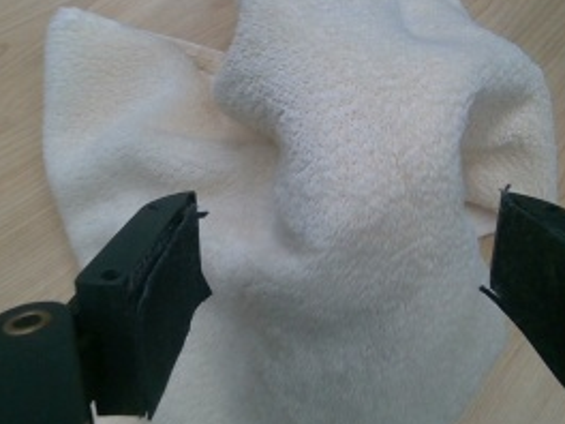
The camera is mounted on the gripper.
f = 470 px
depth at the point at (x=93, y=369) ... 2.7 in.
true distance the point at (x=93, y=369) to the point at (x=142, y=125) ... 6.4 in.
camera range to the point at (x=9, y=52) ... 10.1 in.
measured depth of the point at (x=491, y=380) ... 8.3 in.
